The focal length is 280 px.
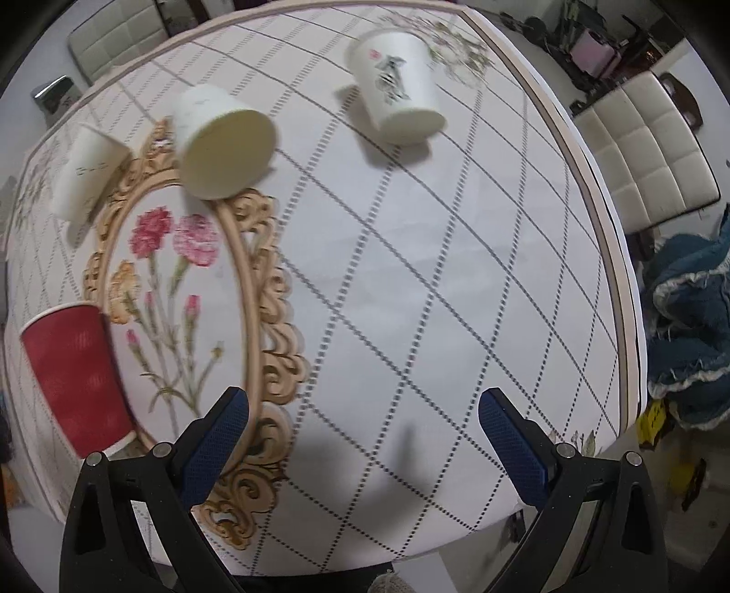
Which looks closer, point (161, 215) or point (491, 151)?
point (161, 215)

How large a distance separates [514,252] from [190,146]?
0.244 metres

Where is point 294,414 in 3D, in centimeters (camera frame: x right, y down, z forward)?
(-4.7, 7.2, 18.0)

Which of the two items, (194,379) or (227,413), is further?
(194,379)

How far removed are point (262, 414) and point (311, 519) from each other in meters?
0.096

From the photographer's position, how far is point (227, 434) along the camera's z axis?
0.297ft

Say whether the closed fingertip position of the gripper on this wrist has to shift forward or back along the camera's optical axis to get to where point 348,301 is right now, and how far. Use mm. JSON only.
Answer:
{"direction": "forward", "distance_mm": 59}

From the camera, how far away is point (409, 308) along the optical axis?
0.629 feet

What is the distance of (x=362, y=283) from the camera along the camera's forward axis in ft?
0.624

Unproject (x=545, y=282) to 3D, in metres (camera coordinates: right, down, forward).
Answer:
(0.156, -0.024, 0.203)

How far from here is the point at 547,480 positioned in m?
0.056

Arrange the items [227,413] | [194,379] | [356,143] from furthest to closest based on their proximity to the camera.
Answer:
[356,143] > [194,379] > [227,413]

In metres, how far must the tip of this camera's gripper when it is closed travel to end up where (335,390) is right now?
0.060

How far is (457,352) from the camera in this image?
0.192m

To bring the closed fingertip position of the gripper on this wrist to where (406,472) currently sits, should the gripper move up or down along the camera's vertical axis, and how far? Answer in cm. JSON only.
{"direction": "down", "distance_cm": 8.4}

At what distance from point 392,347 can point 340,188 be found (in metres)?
0.121

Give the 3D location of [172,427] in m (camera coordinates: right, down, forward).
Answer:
(-0.150, 0.092, 0.170)

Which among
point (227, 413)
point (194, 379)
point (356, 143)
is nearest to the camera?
point (227, 413)

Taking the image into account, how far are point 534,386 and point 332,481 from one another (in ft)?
0.576

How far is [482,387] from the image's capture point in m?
0.192

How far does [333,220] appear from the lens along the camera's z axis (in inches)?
7.57

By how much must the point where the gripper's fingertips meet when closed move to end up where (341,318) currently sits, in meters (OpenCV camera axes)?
(-0.015, -0.031, 0.058)

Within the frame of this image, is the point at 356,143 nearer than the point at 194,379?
No

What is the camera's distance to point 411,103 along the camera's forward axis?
150mm

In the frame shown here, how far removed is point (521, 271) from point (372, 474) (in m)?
0.195

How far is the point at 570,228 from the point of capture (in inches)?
8.32

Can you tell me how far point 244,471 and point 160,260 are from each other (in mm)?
176
